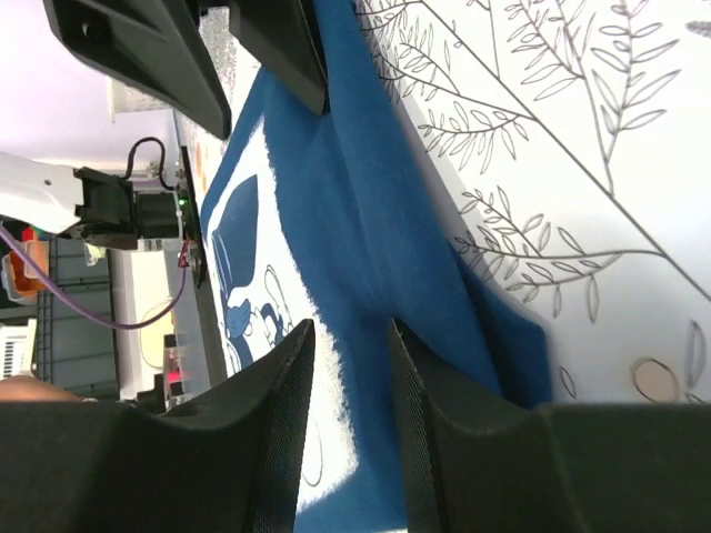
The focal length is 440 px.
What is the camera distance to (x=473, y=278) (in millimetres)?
122

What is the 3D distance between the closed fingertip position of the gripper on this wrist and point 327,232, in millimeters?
39

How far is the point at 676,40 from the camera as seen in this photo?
74 millimetres

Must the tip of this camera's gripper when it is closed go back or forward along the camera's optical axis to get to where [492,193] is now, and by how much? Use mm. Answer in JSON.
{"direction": "back", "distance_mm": 36}

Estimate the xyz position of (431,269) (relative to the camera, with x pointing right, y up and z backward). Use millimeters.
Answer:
(21, 1, -124)

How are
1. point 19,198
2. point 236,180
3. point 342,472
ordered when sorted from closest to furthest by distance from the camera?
point 342,472 → point 236,180 → point 19,198

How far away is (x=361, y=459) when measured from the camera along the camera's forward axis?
0.487 ft

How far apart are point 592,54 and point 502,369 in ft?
0.24

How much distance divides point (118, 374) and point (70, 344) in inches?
10.68

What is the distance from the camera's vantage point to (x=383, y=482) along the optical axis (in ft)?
0.46

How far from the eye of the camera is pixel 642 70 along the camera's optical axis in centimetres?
7.9

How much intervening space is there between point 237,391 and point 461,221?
0.250ft

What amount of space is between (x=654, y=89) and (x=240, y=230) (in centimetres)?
19.7

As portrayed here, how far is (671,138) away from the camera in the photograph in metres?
0.08

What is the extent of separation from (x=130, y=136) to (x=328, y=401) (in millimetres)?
798

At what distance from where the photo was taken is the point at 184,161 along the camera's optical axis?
58.3cm

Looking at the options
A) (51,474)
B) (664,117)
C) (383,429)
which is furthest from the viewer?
(383,429)

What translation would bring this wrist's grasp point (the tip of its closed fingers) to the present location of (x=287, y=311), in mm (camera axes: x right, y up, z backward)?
(-29, 1, -43)

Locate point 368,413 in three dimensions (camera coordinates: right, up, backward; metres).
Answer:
(0.004, -0.047, -0.145)

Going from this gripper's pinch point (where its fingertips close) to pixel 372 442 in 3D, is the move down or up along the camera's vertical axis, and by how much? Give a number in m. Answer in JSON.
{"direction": "down", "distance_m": 0.037}

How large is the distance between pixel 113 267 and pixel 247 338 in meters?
2.55

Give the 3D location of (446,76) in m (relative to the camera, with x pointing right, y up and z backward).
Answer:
(0.026, 0.056, -0.125)

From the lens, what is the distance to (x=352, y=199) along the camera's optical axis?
0.516ft

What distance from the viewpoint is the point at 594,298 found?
0.297 ft

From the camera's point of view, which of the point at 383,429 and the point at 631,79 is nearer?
the point at 631,79

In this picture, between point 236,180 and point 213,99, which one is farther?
point 236,180
